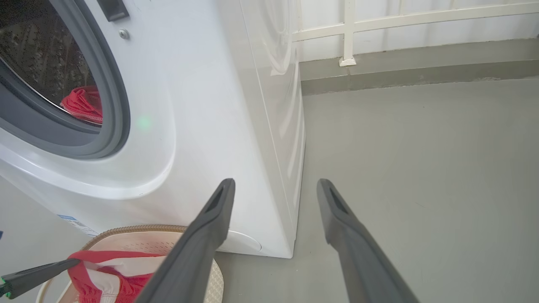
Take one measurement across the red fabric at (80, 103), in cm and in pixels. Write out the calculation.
Actual size ~ 5.5 cm
Opposite edges: (80, 87), (81, 119)
Size in the image = sqrt((81 - 80)**2 + (119 - 87)**2) = 32 px
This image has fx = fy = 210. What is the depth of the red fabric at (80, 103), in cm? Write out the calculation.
Distance = focal length * actual size / size in the image = 210 * 5.5 / 32 = 36.1 cm
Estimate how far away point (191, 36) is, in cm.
14.9
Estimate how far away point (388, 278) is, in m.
0.06
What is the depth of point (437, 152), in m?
0.54
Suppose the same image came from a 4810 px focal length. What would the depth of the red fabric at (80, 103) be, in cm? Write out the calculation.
Distance = focal length * actual size / size in the image = 4810 * 5.5 / 32 = 826.7 cm
